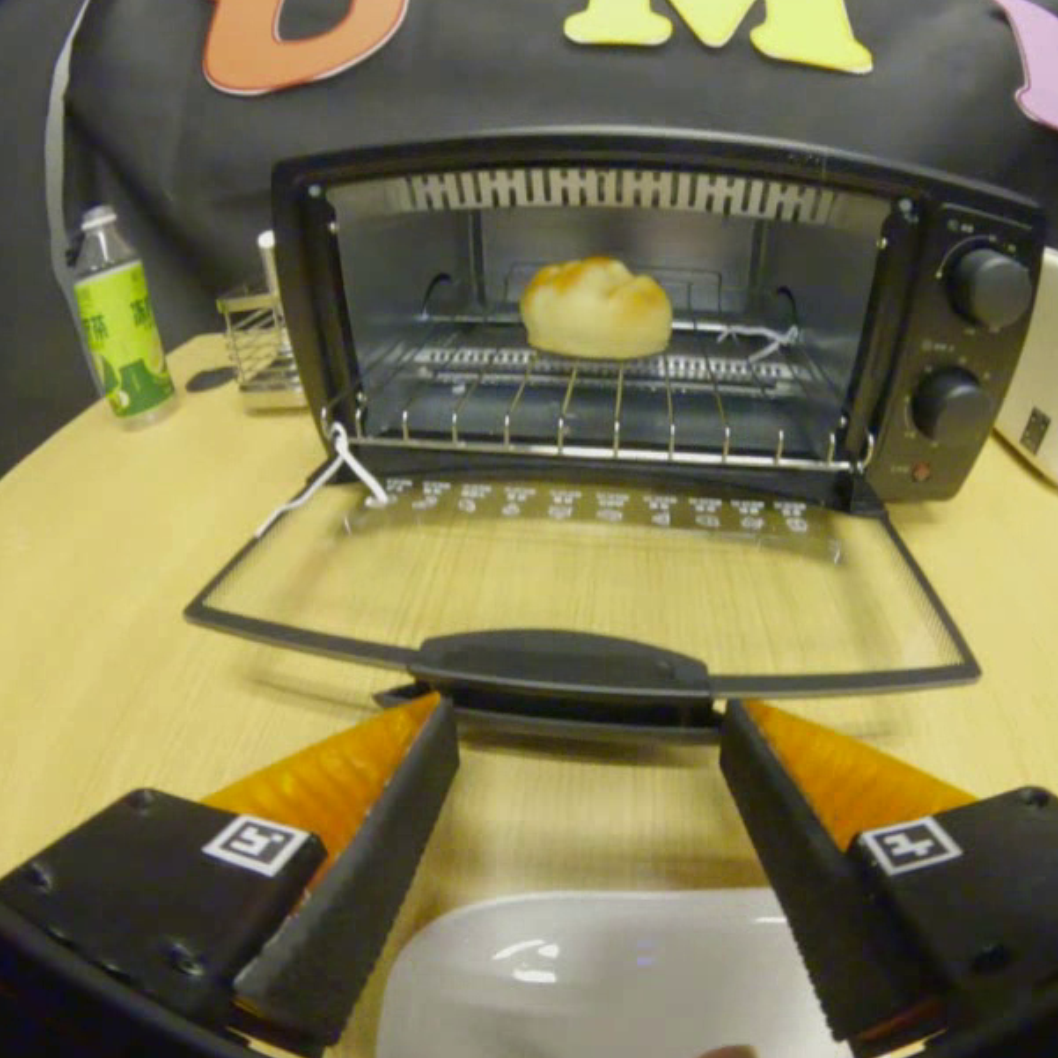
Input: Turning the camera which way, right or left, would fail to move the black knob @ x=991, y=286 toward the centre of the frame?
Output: left
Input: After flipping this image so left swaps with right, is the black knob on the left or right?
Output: left
